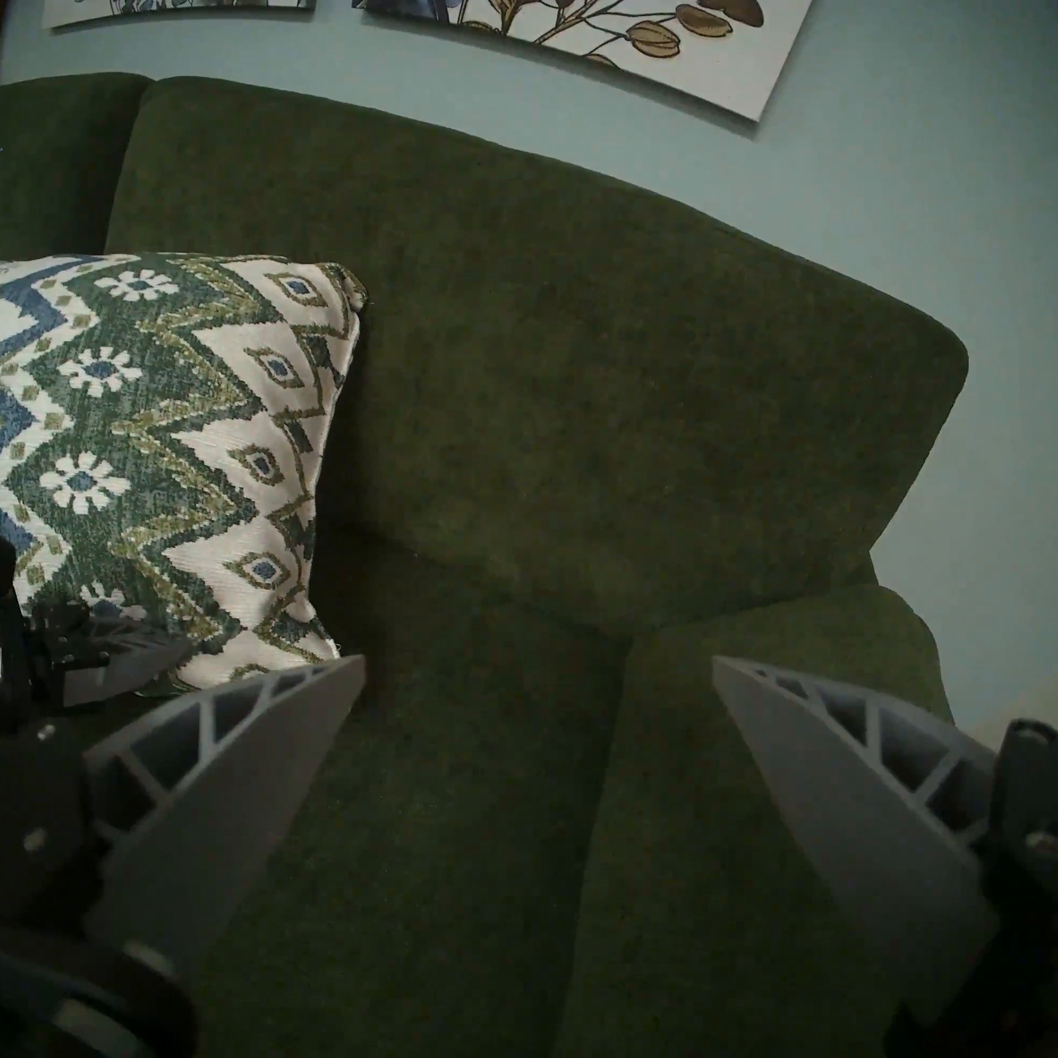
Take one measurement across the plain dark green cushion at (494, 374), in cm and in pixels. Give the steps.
Physical span ~ 43.6 cm
Endpoints: (417, 551), (583, 170)
Span in the image = sqrt((583 - 417)**2 + (551 - 170)**2) = 416 px
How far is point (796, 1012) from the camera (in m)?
0.22
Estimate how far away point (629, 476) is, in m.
0.51
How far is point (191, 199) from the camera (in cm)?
49.8
